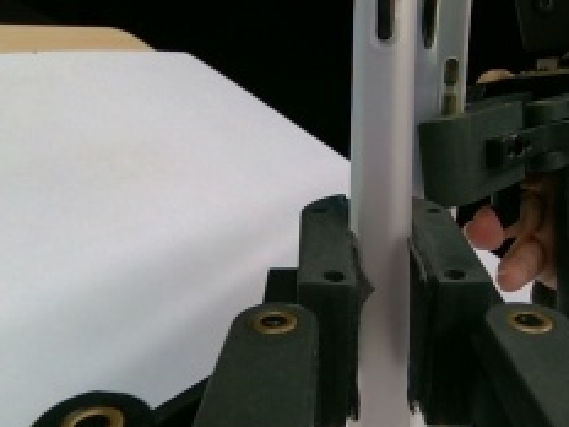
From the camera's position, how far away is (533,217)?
236 millimetres

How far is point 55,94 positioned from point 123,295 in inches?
8.60

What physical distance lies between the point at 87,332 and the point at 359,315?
0.679 ft

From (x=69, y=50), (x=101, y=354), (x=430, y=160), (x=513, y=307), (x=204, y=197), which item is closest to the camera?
(x=513, y=307)

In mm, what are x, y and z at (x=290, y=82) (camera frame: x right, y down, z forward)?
(15, -251, 1042)

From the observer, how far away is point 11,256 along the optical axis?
0.286 m

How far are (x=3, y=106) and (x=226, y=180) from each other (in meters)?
0.162

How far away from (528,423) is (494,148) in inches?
4.74

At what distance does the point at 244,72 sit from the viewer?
1.091 metres

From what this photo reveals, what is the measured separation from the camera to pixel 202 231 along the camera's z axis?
364 mm

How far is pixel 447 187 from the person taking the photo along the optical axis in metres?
0.158

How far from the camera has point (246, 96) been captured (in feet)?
1.930

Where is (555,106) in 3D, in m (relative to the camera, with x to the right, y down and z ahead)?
(0.092, -0.036, 0.174)

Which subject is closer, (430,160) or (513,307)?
(513,307)

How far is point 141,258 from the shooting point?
1.053 feet

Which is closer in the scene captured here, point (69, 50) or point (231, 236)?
point (231, 236)

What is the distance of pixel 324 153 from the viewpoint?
1.806ft

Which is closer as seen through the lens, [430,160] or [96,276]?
[430,160]

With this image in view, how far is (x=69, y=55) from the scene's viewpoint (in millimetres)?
503

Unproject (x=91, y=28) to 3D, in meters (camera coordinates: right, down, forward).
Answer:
(-0.210, -0.203, 0.619)

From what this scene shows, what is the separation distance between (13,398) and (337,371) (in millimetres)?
193

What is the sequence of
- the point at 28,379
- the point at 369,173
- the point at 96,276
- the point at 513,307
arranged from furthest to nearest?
1. the point at 96,276
2. the point at 28,379
3. the point at 369,173
4. the point at 513,307

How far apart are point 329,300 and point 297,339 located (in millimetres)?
12
